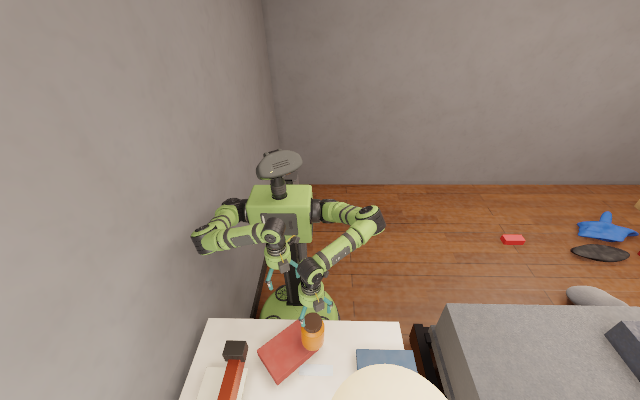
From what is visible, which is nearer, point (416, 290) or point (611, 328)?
point (611, 328)

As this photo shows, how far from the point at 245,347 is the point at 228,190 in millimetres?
913

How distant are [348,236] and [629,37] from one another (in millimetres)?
3380

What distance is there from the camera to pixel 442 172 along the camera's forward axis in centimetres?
333.3

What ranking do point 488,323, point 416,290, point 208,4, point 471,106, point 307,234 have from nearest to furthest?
point 307,234
point 208,4
point 488,323
point 416,290
point 471,106

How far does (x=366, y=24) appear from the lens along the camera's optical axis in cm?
242.9

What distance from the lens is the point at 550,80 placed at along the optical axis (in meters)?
2.66

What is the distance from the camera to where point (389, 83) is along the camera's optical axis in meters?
2.73

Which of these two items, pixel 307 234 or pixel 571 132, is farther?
pixel 571 132

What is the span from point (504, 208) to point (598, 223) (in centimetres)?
76.3

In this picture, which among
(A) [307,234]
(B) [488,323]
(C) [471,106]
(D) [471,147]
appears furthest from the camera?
(D) [471,147]

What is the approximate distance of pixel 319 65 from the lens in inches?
104.21

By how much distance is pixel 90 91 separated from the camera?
0.69 metres

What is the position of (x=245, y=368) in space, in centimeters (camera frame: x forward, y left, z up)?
(106.3, 28.3, -64.0)

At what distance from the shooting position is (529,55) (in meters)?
2.54

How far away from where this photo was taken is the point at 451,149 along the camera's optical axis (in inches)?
123.71

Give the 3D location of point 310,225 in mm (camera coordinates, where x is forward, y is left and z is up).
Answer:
(1230, 42, -112)

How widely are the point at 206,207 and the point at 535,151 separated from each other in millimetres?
3495

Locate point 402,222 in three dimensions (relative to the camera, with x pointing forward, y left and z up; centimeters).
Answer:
(292.9, -86.4, -23.6)

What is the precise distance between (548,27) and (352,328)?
2.98m

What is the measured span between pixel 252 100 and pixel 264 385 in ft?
5.96

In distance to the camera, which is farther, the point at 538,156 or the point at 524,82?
the point at 538,156

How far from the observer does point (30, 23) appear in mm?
554
